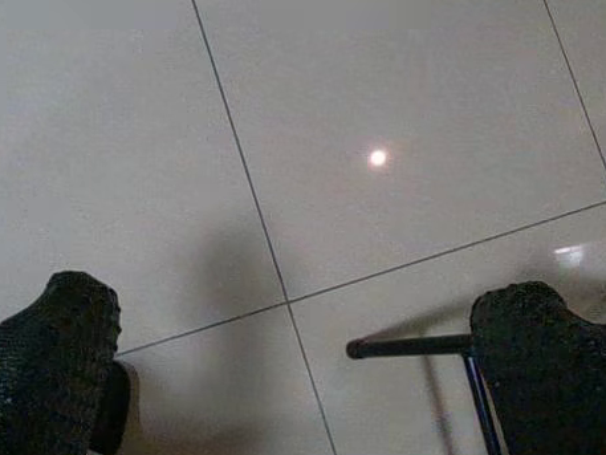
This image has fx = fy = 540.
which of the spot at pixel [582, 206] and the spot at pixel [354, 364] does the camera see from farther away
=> the spot at pixel [582, 206]
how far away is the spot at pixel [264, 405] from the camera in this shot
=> roughly 642 millimetres
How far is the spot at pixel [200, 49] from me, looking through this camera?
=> roughly 690 millimetres
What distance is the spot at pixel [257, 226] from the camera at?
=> roughly 674 millimetres
